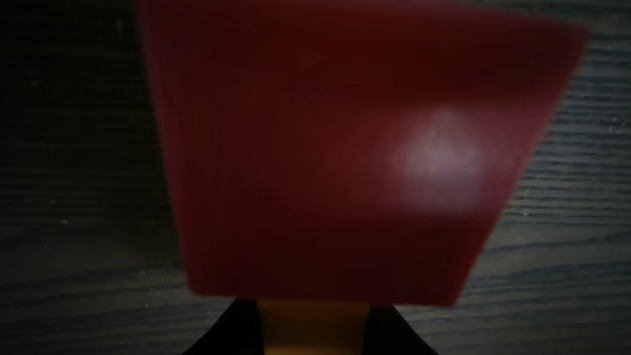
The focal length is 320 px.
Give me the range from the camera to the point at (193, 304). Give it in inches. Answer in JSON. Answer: {"result_in": 4.4}
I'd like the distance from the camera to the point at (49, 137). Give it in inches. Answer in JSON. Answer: {"result_in": 3.1}
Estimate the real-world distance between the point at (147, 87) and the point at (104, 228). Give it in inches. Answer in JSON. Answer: {"result_in": 1.9}
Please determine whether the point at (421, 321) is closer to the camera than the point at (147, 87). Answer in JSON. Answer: {"result": false}
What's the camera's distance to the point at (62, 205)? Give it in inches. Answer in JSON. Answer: {"result_in": 3.5}
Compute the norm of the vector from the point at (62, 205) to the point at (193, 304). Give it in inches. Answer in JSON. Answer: {"result_in": 2.1}
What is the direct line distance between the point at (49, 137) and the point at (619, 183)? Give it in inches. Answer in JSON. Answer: {"result_in": 5.9}
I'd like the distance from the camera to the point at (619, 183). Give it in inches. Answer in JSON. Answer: {"result_in": 3.4}
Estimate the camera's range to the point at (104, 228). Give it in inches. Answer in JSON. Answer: {"result_in": 3.7}
